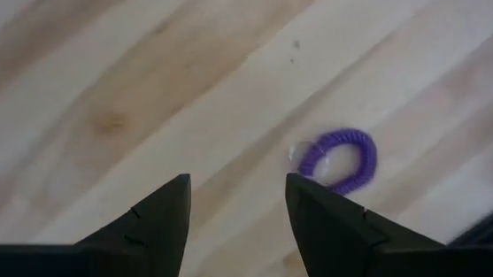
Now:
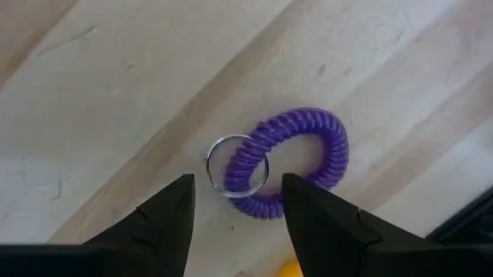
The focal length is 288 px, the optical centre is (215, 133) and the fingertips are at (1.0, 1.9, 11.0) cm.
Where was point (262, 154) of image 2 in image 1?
[322, 154]
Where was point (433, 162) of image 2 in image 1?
[441, 181]
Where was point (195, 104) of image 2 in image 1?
[288, 118]
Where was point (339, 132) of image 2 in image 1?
[371, 146]
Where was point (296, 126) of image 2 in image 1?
[345, 137]
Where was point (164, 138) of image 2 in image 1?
[268, 136]
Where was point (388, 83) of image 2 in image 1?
[404, 118]
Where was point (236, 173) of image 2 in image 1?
[307, 163]
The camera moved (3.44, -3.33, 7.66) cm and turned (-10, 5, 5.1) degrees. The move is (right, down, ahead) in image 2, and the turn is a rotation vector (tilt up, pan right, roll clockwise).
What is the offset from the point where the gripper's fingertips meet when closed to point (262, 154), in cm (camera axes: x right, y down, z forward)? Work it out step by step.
Same point in image 1: (322, 154)
Lens distortion: small
Corrected for the turn = (322, 154) rotated by (10, -5, -5.1) degrees = (294, 95)
Disparity in y = 95 - 154 = -59 px
Pixels from centre = 95 - 133 = -38 px
Depth = (focal length * move down - pixels from centre * move ahead) / disparity = (288 * (-3.33) - (-38) * 7.66) / (-59) = (-959.04 - (-291.08)) / (-59) = -667.96 / (-59) = 11.3 cm
Right of the camera = (x - centre x) * depth / focal length = (262 - 215) * 11.3 / 288 = 1.8 cm
Down from the camera = (y - centre y) * depth / focal length = (154 - 133) * 11.3 / 288 = 0.8 cm
From the fingertips = (right, down, depth) - fingertips = (1.8, 0.8, 11.3) - (1.0, 1.9, 11.0) = (0.8, -1.1, 0.3) cm
If I closed now, would that point be between the fingertips? maybe
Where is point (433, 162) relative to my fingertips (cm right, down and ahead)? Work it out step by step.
Same point in image 1: (441, 181)
Lens distortion: small
Corrected for the turn = (441, 181) rotated by (10, -5, -5.1) degrees = (402, 111)
Disparity in y = 111 - 162 = -51 px
Pixels from centre = 111 - 133 = -22 px
Depth = (focal length * move down - pixels from centre * move ahead) / disparity = (288 * (-3.33) - (-22) * 7.66) / (-51) = (-959.04 - (-168.52)) / (-51) = -790.52 / (-51) = 15.5 cm
Right of the camera ~ 11.9 cm
Down from the camera ~ 1.6 cm
From the fingertips = (right, down, depth) - fingertips = (11.9, 1.6, 15.5) - (1.0, 1.9, 11.0) = (10.9, -0.3, 4.5) cm
If I closed now, would that point be between the fingertips? no
